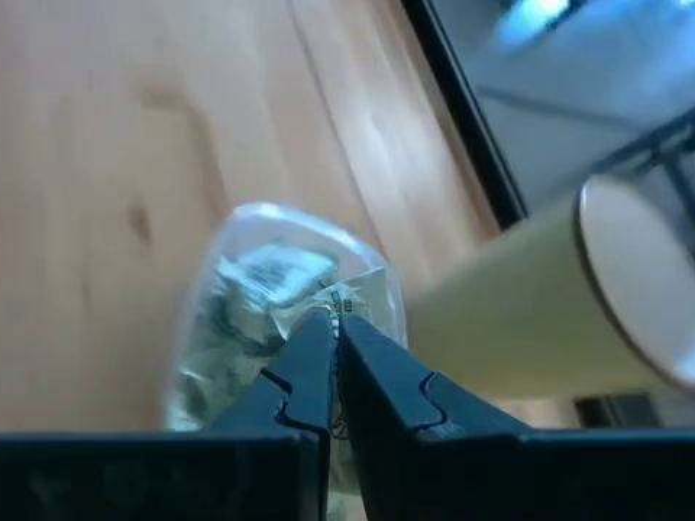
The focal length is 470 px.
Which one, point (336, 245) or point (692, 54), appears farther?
point (692, 54)

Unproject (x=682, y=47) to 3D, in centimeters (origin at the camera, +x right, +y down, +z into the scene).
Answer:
(233.0, -149.4, 352.0)

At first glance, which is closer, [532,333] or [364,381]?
[364,381]

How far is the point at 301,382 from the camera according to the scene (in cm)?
7.1

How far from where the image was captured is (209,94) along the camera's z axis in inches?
10.46

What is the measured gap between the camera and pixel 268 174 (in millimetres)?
268

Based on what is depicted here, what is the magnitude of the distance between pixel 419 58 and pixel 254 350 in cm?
34.1

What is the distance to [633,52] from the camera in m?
3.773

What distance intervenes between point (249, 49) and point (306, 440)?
0.309 metres

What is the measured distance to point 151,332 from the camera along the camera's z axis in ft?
0.643

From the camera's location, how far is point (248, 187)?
256 mm

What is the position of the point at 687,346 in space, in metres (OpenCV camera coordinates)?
(0.141, 0.036, 0.211)

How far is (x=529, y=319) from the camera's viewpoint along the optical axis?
0.217m

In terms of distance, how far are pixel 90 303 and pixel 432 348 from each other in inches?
6.96

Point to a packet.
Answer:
(340, 303)

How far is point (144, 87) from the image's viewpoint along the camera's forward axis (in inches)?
9.49

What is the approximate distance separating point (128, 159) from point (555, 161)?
106.04 inches
